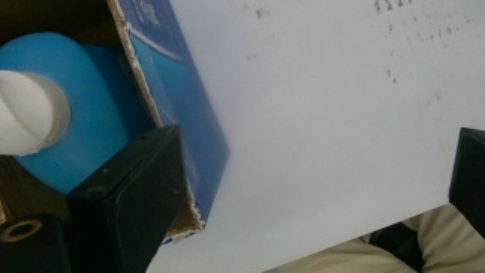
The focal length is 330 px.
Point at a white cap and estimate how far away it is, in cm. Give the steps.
Pixel: (15, 113)
Endpoints: (18, 71), (18, 155)
Span in pixels = 155 - 71 = 84 px
Real span: about 3.3 cm
Distance from the camera = focal length * real span / span in pixels = 330 * 3.3 / 84 = 13.0 cm
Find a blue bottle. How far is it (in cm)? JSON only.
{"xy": [80, 120], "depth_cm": 14.6}
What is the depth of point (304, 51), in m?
0.32
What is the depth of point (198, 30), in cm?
30.6
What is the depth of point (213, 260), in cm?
34.5
